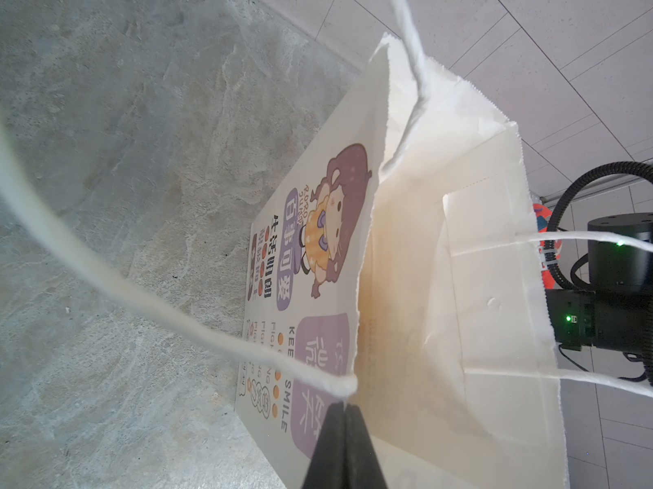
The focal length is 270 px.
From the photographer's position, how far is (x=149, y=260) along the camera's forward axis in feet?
0.98

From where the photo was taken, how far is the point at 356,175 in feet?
0.41

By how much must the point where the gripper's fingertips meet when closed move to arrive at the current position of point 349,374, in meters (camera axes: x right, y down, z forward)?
(0.004, -0.009, 0.009)

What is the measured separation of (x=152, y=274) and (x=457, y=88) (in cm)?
31.7

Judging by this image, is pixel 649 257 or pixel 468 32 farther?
pixel 468 32

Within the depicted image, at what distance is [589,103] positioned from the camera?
0.55m

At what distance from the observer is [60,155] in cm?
28.6

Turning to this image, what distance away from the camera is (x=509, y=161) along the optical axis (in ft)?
0.64

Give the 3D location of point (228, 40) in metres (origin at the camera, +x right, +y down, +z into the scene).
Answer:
(-0.136, -0.268, 0.404)

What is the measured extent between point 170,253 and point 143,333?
80mm

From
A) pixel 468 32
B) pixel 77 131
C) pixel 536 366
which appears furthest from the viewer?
pixel 468 32

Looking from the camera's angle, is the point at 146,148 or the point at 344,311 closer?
the point at 344,311

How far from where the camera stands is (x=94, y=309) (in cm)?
27.0

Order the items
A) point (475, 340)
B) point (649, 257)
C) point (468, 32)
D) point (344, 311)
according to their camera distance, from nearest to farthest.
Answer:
point (344, 311) < point (475, 340) < point (649, 257) < point (468, 32)

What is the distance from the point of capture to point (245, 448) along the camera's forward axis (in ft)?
0.99

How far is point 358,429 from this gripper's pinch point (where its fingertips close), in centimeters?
1.7

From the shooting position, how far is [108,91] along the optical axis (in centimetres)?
31.9

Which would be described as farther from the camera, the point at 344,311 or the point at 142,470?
the point at 142,470

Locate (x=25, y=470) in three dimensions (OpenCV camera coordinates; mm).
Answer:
(-243, 172, 227)

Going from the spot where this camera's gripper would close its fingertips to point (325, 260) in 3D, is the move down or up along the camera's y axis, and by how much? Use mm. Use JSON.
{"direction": "up", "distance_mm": 47}

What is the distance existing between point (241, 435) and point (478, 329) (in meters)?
0.27

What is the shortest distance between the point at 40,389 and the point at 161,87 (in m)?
0.31

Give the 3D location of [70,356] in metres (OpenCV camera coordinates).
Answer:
(-0.229, 0.095, 0.255)

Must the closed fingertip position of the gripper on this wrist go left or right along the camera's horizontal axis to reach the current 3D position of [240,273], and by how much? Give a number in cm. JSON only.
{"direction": "left", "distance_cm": 10.8}

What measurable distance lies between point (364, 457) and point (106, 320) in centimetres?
30.3

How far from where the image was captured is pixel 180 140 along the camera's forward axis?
0.34 meters

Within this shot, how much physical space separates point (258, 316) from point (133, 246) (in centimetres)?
15.4
